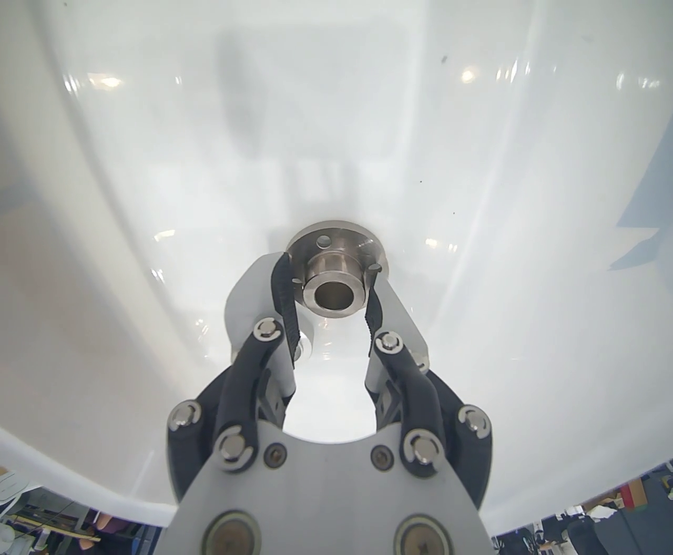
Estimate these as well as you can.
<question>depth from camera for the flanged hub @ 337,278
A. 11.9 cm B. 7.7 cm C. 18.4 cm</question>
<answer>A. 11.9 cm</answer>
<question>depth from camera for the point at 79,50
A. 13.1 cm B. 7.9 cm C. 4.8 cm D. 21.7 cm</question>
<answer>B. 7.9 cm</answer>
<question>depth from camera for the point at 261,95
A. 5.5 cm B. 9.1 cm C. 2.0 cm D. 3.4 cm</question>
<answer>B. 9.1 cm</answer>
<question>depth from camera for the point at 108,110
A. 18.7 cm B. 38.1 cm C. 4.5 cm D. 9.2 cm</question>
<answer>D. 9.2 cm</answer>
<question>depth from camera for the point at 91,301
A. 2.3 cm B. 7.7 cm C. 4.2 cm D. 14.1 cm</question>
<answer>D. 14.1 cm</answer>
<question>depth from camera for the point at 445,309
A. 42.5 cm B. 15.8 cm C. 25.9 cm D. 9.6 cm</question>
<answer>B. 15.8 cm</answer>
